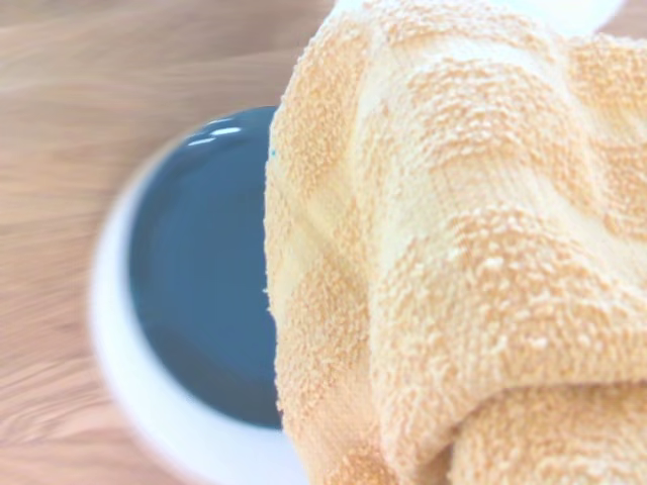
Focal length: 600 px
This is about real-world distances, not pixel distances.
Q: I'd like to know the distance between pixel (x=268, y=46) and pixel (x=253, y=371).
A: About 0.23 metres, straight-line.
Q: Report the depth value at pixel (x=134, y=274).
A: It's 0.41 metres away.
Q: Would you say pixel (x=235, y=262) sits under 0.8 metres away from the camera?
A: yes
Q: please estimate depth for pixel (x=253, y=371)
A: Its depth is about 0.40 metres.
